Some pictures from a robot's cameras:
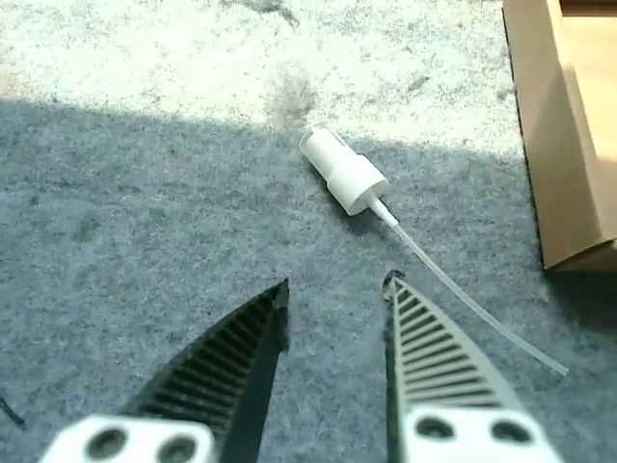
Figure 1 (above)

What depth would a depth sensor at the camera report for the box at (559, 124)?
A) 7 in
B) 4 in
A
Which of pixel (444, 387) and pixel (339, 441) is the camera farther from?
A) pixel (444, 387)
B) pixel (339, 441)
B
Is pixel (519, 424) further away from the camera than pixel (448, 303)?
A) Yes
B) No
B
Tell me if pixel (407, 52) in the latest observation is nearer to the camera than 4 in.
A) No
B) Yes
A
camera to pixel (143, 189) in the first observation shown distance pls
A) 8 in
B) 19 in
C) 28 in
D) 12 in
A
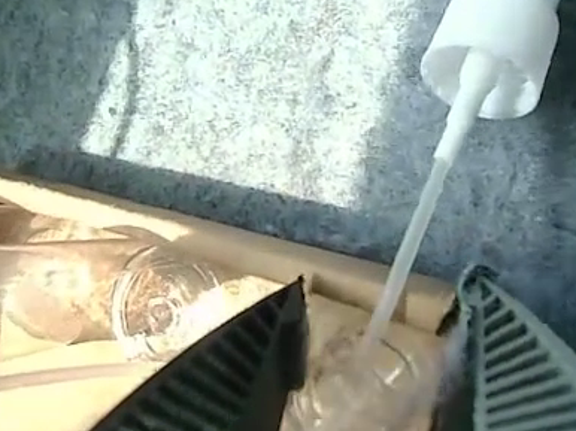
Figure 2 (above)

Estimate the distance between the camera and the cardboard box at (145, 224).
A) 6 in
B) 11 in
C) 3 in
A
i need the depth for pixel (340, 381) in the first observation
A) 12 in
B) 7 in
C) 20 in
B
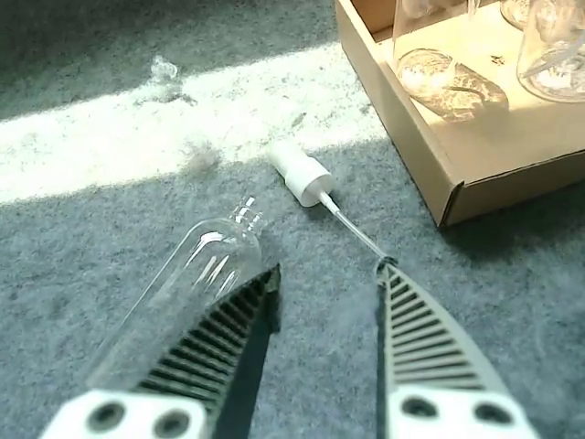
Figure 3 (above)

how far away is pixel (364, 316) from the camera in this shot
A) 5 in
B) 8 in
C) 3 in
B
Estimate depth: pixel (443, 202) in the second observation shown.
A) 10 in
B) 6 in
B
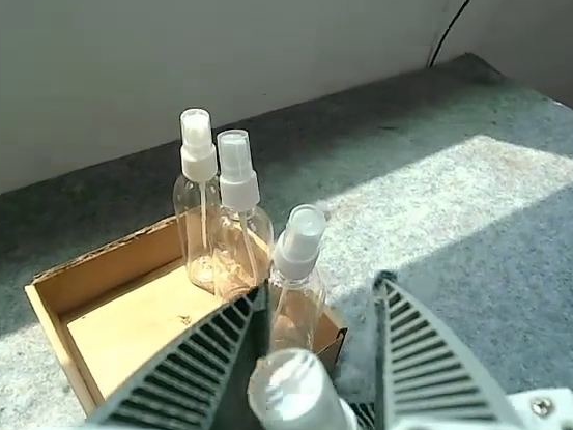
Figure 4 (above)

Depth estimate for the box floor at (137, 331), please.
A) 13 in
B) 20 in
A
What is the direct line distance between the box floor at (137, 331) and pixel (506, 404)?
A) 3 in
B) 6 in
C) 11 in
C
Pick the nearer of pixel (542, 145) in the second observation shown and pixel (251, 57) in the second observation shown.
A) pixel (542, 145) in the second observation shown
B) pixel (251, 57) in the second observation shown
A
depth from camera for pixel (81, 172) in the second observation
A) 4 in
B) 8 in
B
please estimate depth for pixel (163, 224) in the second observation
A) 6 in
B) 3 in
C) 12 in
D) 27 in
A
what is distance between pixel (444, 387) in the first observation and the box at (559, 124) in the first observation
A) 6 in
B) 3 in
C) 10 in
A
